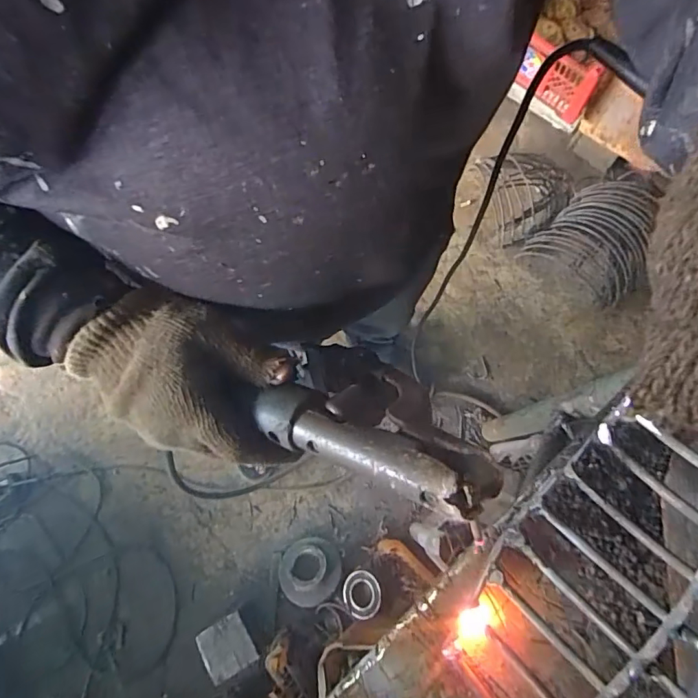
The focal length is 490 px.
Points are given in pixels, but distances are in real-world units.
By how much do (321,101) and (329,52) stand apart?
0.059 ft

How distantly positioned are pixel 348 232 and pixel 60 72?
13.8 cm

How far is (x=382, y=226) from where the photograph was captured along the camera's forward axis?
27.0 centimetres

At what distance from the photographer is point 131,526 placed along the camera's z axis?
1.118 meters

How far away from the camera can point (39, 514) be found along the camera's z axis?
3.681 feet

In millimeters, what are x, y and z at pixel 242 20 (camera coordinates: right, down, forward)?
(-40, -124, 184)

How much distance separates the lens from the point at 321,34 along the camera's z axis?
19.2 cm

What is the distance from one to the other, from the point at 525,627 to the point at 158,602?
1031 mm

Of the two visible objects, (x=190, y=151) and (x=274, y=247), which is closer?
(x=190, y=151)

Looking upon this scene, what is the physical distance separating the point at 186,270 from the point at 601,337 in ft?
3.955

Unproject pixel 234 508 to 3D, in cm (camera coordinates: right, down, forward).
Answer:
(-26.4, 36.9, 112.8)

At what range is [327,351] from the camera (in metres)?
0.335

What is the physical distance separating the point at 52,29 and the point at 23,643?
1.290 metres

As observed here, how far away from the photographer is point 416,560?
0.960 metres

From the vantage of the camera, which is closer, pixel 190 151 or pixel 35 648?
pixel 190 151

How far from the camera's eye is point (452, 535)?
0.960 metres

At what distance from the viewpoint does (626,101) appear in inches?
46.79

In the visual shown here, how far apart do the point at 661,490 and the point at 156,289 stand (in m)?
0.293

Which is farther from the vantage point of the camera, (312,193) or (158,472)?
(158,472)

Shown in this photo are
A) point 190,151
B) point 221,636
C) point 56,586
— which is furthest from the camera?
point 56,586

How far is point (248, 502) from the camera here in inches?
44.46

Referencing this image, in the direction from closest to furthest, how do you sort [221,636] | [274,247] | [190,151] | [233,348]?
[190,151] < [274,247] < [233,348] < [221,636]

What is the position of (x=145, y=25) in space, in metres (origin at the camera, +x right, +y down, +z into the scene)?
(-0.071, -0.113, 0.170)
